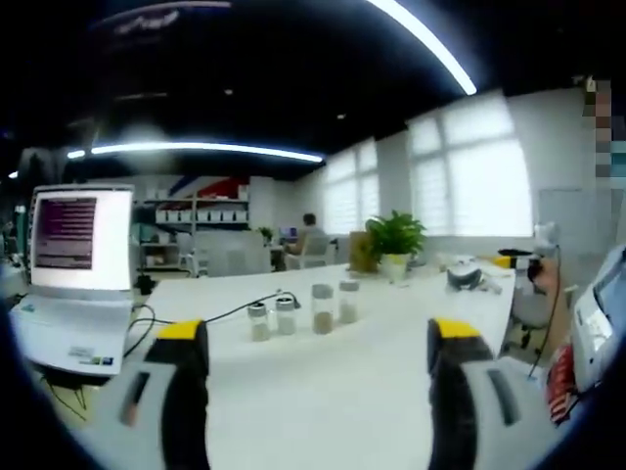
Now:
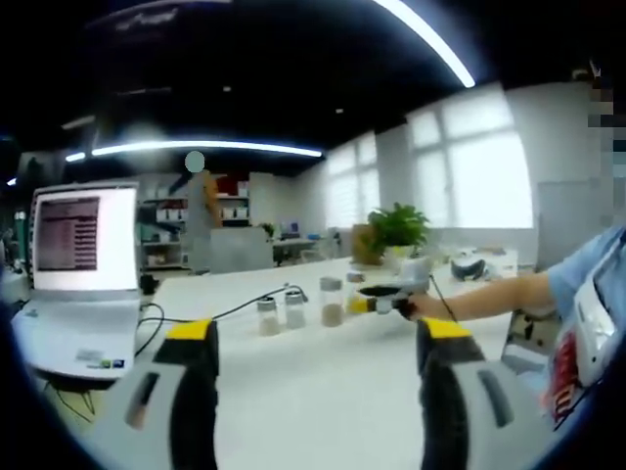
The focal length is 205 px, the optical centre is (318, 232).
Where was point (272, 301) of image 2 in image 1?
[262, 307]
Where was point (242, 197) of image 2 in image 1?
[242, 200]
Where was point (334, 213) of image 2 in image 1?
[333, 219]
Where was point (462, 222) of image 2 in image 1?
[461, 230]
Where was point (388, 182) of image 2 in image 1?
[388, 189]
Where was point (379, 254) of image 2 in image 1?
[375, 261]
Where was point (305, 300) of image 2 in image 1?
[297, 306]
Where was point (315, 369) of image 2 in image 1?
[302, 376]
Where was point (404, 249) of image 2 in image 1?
[400, 257]
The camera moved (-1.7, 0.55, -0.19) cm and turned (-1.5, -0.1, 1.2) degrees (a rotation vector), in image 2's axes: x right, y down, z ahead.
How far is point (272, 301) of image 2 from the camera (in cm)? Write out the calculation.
In image 1: (262, 307)
Lens distortion: small
Corrected for the turn = (262, 307) rotated by (1.5, 0.1, -1.2) degrees = (264, 302)
Parallax in x = 264 − 272 = -8 px, too small to triangulate
Estimated depth ≈ 44.0 cm
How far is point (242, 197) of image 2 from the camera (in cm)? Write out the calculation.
In image 1: (242, 200)
Lens distortion: small
Corrected for the turn = (242, 200) rotated by (1.5, 0.1, -1.2) degrees = (241, 196)
Parallax in x = 241 − 242 = -1 px, too small to triangulate
Estimated depth ≈ 495.0 cm
